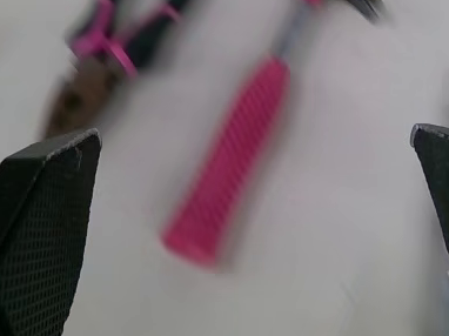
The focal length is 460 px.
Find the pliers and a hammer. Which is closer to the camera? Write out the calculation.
Pliers: pixel (109, 56), depth ≈ 22.7 cm
Hammer: pixel (195, 233), depth ≈ 17.2 cm
Compare the depths: 17.2 < 22.7
Closer: hammer
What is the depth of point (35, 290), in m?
0.067
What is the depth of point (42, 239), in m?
0.070
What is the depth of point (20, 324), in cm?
6.2
